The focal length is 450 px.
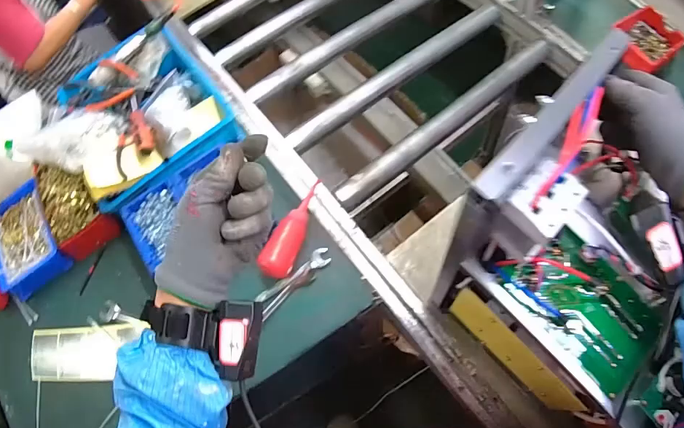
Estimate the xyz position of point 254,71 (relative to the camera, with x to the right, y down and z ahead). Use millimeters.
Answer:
(-263, -431, 1290)

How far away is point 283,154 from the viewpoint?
79.1 cm

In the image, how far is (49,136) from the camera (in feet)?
2.271

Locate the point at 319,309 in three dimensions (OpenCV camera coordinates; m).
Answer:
(-0.032, 0.143, 0.664)

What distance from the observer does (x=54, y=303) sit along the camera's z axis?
682 mm

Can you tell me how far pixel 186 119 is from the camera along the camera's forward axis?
28.12 inches

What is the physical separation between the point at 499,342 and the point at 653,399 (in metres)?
0.249

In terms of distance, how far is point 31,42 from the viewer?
2.784 feet

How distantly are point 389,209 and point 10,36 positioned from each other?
3.596ft

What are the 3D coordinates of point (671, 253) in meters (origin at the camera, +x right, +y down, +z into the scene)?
(0.277, 0.037, 0.300)

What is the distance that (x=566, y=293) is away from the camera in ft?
1.274

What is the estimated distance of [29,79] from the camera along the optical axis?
38.33 inches

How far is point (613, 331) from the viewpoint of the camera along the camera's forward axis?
367 millimetres

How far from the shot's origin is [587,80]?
33.4 cm
